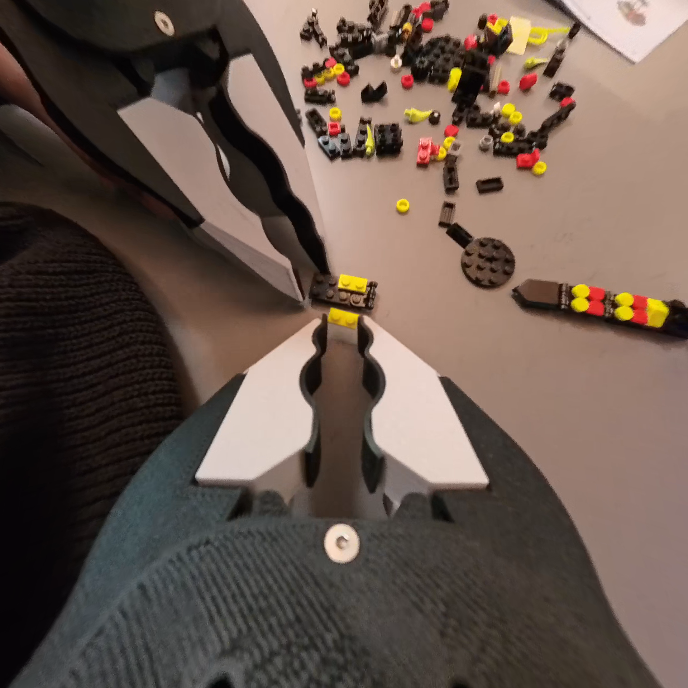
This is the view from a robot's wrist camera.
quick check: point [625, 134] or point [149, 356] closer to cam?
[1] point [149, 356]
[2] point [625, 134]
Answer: 1
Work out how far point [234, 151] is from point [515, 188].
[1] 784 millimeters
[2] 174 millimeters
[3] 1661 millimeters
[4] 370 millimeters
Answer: 2
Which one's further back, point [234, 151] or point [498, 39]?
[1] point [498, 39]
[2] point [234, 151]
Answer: 1
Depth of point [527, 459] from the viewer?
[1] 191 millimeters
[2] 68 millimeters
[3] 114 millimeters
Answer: 2
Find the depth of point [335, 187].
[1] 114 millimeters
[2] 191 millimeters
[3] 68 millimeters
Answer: 2
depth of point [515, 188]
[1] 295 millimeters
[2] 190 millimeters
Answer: 2
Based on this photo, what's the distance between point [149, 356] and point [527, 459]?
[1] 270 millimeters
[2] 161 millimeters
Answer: 2
